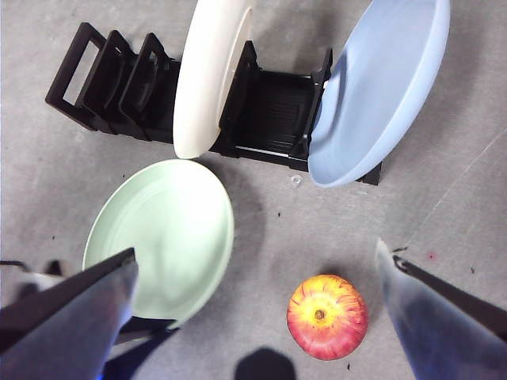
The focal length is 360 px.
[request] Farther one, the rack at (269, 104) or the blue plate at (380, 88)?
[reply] the rack
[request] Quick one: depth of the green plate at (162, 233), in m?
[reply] 0.429 m
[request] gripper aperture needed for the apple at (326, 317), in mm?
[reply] 66 mm
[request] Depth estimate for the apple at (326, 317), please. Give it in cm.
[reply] 30.2 cm
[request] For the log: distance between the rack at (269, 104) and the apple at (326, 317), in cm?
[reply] 25.8 cm
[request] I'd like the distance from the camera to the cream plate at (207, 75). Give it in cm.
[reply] 27.9 cm
